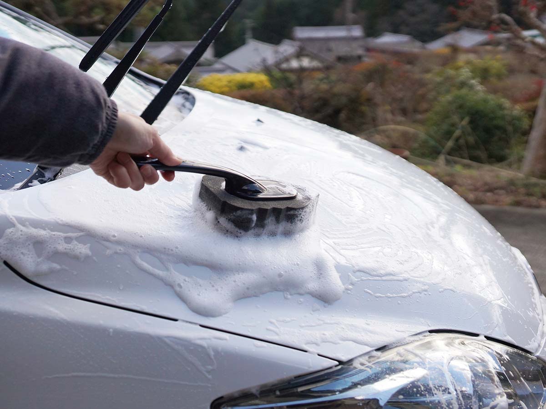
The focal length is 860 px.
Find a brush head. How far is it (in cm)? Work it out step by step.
Location: (258, 209)
Endpoints: (199, 197), (314, 215)
Size in pixels = √((314 − 199)² + (215 − 197)²) = 116 px
True size ≈ 18.4 cm
Depth = focal length × true size / size in pixels = 860 × 18.4 / 116 = 136.4 cm
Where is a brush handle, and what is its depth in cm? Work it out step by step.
Location: (204, 168)
Endpoints: (133, 156), (267, 189)
Size in pixels = √((267 − 133)² + (189 − 156)²) = 138 px
True size ≈ 21.9 cm
Depth = focal length × true size / size in pixels = 860 × 21.9 / 138 = 136.5 cm
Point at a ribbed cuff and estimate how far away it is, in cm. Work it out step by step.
Location: (103, 137)
Endpoints: (87, 164), (117, 104)
Size in pixels = √((117 − 87)² + (164 − 104)²) = 67 px
True size ≈ 9.6 cm
Depth = focal length × true size / size in pixels = 860 × 9.6 / 67 = 123.2 cm
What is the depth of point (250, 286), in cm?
129.1
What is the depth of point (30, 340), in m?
1.208
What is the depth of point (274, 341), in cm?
124.2
